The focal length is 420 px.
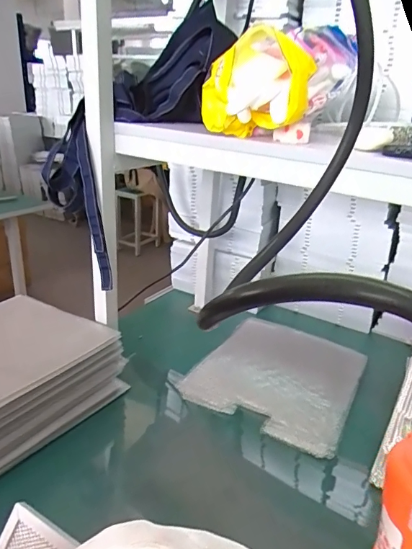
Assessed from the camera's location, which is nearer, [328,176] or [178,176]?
[328,176]

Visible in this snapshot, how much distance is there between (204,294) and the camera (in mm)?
1071

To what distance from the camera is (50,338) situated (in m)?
0.77

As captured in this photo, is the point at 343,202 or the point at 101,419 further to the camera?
the point at 343,202

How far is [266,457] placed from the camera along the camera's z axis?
50.02 inches

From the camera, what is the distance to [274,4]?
2.700 ft

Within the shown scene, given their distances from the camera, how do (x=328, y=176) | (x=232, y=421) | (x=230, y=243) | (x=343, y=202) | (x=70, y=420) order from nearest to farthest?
(x=328, y=176)
(x=70, y=420)
(x=343, y=202)
(x=230, y=243)
(x=232, y=421)

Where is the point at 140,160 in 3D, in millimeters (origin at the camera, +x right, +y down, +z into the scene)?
(-102, -179, 665)

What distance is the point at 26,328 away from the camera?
780 millimetres

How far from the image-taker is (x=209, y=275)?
3.476 ft

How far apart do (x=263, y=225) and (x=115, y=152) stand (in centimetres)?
41.4

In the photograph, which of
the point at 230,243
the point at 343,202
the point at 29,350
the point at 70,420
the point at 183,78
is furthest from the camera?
the point at 230,243

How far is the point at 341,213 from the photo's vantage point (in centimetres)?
91.1

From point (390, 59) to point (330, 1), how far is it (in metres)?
0.16

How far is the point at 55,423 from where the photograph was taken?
65.5 centimetres

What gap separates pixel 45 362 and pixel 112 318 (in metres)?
0.14

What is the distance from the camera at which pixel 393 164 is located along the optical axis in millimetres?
469

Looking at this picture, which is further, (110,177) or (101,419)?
(101,419)

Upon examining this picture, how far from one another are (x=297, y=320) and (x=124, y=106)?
2.141ft

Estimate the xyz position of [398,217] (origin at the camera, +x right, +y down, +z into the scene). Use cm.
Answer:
(39.8, -11.8, 87.6)

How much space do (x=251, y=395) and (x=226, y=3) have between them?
0.71 metres

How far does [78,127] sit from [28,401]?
406mm

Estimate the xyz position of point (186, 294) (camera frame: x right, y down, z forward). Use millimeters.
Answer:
(-51, 53, 1136)
